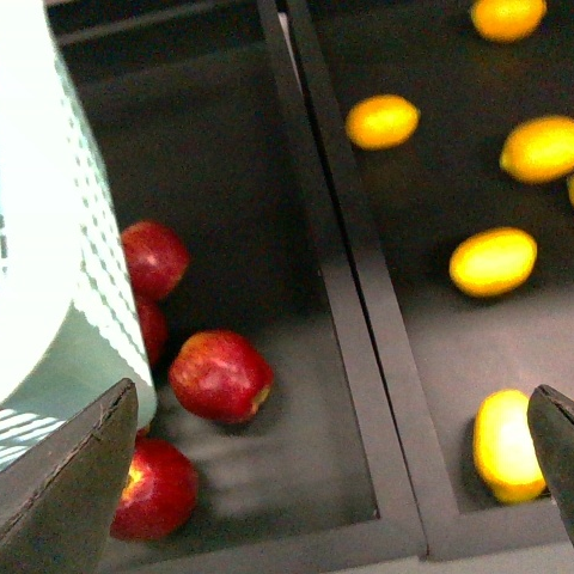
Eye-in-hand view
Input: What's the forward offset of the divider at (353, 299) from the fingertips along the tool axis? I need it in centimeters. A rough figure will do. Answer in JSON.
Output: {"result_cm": 27}
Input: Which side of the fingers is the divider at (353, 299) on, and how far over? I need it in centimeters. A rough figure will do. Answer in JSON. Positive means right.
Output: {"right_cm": 4}
